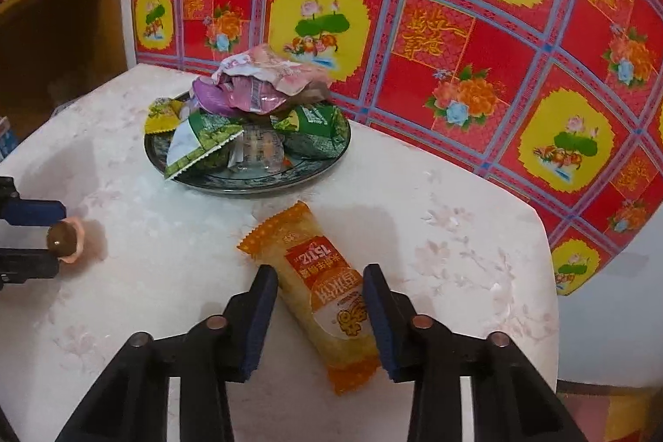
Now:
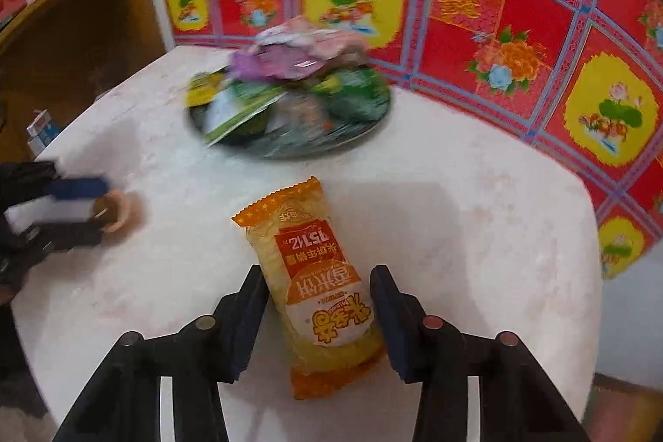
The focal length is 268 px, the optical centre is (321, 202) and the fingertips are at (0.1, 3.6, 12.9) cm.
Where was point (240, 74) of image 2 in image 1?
[203, 103]
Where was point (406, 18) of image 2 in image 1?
[369, 53]
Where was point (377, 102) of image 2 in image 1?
[338, 140]
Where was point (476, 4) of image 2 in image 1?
[440, 42]
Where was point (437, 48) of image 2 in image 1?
[397, 84]
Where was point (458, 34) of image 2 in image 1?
[419, 70]
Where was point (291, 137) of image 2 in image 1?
[250, 171]
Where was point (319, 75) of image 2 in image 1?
[282, 110]
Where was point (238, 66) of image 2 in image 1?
[201, 94]
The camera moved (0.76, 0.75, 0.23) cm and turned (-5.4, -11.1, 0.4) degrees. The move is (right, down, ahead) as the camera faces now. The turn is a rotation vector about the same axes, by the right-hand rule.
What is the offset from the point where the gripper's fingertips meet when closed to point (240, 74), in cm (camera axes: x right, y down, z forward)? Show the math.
Match in image 1: (203, 103)
Lens distortion: too large to triangulate
Estimated depth ≈ 17.8 cm
Right of the camera ≈ -6.1 cm
Down from the camera ≈ -9.6 cm
From the fingertips = (right, down, depth) - fingertips = (-6.1, -9.6, 17.8) - (0.1, 3.6, 12.9) = (-6.2, -13.2, 4.9) cm
Would closing now pinch that exact spot? no
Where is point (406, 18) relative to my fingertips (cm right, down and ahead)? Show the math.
Match in image 1: (369, 53)
Lens distortion: too large to triangulate
Estimated depth ≈ 20.4 cm
Right of the camera ≈ 8.2 cm
Down from the camera ≈ -17.7 cm
From the fingertips = (right, down, depth) - fingertips = (8.2, -17.7, 20.4) - (0.1, 3.6, 12.9) = (8.1, -21.3, 7.5) cm
Would closing now pinch that exact spot? no
